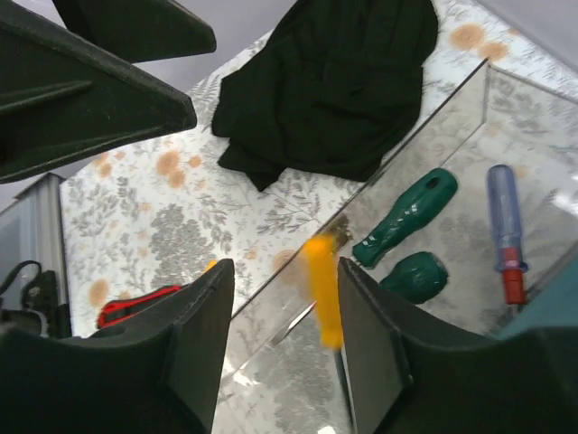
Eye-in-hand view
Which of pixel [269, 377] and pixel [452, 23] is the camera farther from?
pixel [452, 23]
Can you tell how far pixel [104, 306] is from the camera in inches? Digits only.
19.9
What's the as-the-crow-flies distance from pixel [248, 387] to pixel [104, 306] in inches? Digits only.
10.2
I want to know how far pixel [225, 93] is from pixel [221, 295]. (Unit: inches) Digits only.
18.6
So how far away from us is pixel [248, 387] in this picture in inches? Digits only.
15.1
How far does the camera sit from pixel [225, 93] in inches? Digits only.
21.1
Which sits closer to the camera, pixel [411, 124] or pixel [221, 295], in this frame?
pixel [221, 295]
